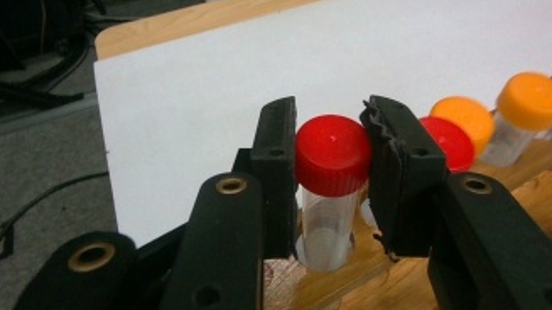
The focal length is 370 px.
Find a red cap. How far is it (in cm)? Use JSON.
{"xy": [333, 149], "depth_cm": 8.7}
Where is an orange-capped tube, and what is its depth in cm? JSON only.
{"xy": [532, 103], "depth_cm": 12.7}
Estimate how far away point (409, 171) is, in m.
0.072
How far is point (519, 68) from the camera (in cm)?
33.4
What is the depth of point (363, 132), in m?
0.092
